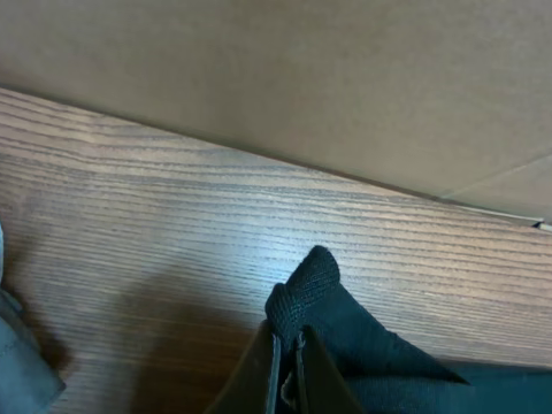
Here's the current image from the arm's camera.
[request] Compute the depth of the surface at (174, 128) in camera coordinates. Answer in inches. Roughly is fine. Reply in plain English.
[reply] Along the camera's viewing axis, the surface at (174, 128) is 11 inches out.
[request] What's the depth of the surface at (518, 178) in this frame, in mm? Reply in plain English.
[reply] The distance between the lens and the surface at (518, 178) is 280 millimeters.
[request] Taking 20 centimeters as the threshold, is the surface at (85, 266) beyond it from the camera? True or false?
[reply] True.
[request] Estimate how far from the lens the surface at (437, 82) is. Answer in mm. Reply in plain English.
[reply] In camera coordinates, the surface at (437, 82) has a depth of 187 millimeters.
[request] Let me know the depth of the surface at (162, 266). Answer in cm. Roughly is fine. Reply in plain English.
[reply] The surface at (162, 266) lies at roughly 26 centimeters from the camera.
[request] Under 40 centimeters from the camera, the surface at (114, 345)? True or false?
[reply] True.
